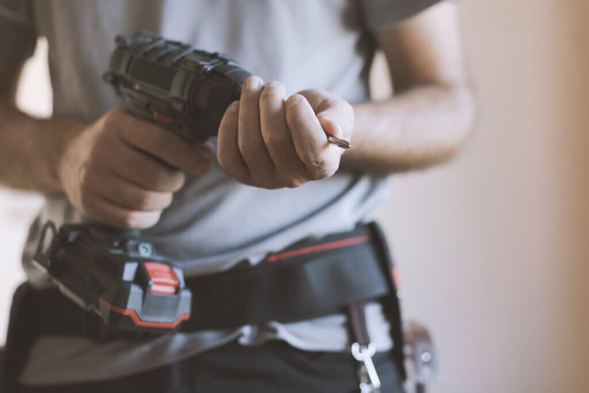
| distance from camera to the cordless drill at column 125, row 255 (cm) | 54.4 |
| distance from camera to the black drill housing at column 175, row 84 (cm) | 53.6 |
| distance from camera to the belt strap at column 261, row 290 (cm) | 62.1 |
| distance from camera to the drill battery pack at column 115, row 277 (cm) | 53.0 |
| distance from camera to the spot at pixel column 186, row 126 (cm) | 54.8 |
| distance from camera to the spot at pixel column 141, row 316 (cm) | 53.0 |
